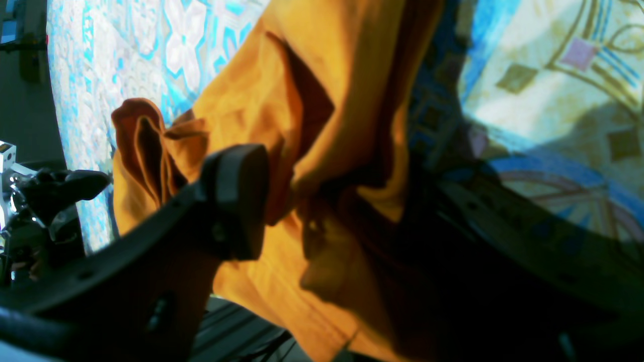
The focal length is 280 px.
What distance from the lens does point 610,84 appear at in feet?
0.229

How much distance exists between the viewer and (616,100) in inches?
2.74

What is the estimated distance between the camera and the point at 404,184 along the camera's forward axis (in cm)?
9.1

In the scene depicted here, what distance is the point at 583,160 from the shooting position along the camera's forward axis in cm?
7.6

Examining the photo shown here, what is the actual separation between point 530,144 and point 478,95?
0.85 inches

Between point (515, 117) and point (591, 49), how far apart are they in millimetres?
23

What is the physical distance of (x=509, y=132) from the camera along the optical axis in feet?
0.281

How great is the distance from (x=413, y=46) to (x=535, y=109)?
0.040 m

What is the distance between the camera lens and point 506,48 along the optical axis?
82 millimetres

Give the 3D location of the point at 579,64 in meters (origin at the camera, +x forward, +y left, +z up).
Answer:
(0.073, -0.069, 0.032)

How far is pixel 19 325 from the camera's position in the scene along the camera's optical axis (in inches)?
1.66

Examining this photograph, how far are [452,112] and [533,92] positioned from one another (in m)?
0.023

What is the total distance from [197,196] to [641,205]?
0.118 metres

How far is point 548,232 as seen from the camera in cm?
8.4

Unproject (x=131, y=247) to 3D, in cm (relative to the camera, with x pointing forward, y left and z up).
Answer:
(6.2, 4.3, -1.5)

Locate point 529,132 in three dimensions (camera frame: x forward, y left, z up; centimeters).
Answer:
(8.3, -6.3, 1.5)

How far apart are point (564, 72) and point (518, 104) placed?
0.042ft

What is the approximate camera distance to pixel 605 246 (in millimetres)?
77
